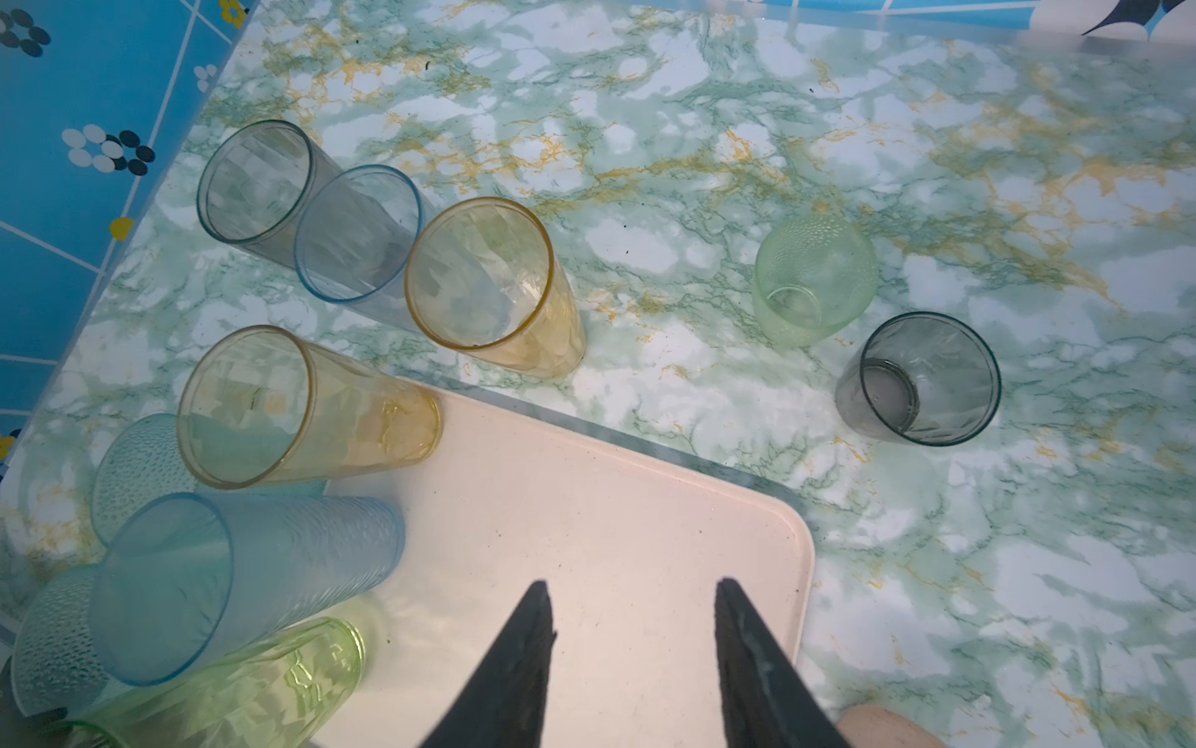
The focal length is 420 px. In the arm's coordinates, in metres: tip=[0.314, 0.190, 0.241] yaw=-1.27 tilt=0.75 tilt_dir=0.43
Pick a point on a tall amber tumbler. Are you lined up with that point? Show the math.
Tall amber tumbler: at (342, 427)
Spot straight below the gripper: (658, 529)
Error right in the image ≈ -0.178 m
Error up in the image ≈ 0.056 m
Image right, in the arm's axes = (cos(yaw), sin(yaw)) = (cos(-1.27), sin(-1.27)) = (0.296, -0.955)
Image up, in the arm's axes = (-sin(yaw), cos(yaw)) = (0.955, 0.296)
Move = error right · image right + error up · image up = -0.178 · (0.296, -0.955) + 0.056 · (0.955, 0.296) = (0.001, 0.187) m
Target = tip + move = (0.314, 0.190) + (0.001, 0.187) = (0.315, 0.377) m
Distance to move = √(0.001² + 0.187²) = 0.187 m
Lined up (within 0.02 m)? 0.187 ≥ 0.02, so no
